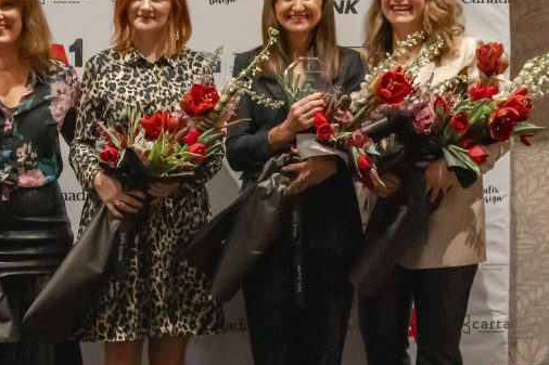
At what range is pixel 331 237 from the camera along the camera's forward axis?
2.93 meters

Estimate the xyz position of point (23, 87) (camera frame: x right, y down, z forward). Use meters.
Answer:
(-0.82, -0.31, 2.91)

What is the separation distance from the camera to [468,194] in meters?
3.04

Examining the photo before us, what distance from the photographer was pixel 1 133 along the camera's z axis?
2.83m

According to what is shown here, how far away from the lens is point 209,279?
2927mm

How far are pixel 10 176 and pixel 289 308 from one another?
0.99m

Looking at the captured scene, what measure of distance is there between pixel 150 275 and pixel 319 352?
60cm

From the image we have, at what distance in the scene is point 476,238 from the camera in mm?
3050

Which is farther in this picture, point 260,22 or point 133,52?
point 260,22

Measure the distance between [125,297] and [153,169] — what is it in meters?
0.43

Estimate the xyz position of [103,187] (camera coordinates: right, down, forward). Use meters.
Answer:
(-0.53, 0.02, 2.77)

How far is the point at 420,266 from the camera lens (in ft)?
9.86

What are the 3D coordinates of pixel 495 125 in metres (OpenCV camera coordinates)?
(0.65, -0.17, 2.79)

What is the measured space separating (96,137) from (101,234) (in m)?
0.32

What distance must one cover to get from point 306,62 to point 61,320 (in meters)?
1.10

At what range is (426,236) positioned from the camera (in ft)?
9.77

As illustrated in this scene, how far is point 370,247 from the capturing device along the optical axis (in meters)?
2.92

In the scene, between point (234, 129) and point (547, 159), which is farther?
point (547, 159)

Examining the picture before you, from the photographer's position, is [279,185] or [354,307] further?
[354,307]

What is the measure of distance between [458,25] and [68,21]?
1414 mm

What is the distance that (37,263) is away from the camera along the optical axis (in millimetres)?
2868
